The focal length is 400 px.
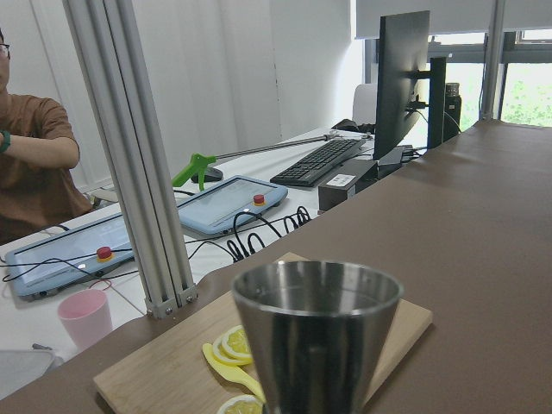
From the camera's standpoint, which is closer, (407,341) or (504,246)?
(407,341)

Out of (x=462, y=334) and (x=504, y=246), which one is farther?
(x=504, y=246)

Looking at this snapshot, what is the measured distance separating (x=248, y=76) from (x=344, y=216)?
1889 mm

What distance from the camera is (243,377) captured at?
1.357 feet

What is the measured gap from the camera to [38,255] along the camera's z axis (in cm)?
89.6

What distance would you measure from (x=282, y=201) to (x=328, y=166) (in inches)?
9.60

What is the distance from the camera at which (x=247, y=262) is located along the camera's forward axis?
653 millimetres

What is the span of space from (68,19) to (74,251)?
623 millimetres

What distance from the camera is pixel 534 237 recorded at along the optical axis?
0.655m

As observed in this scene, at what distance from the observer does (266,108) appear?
8.068 ft

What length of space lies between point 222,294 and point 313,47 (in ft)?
7.395

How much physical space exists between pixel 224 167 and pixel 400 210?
78.0cm

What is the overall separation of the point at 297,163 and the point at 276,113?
1167mm

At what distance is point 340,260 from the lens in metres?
0.642

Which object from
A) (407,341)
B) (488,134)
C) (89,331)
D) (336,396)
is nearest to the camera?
(336,396)

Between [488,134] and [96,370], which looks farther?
[488,134]

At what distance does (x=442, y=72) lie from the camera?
1060 millimetres

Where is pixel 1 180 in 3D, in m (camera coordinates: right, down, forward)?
(-0.893, -0.093, 1.295)

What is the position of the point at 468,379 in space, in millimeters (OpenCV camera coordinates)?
(201, 178, 418)

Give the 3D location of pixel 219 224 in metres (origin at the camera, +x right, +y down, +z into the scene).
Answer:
(-0.136, 0.037, 0.958)

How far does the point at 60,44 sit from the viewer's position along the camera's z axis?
208.2 centimetres

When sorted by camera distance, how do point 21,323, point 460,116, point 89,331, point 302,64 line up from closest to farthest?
point 89,331
point 21,323
point 460,116
point 302,64

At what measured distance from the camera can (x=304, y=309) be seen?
0.215 metres
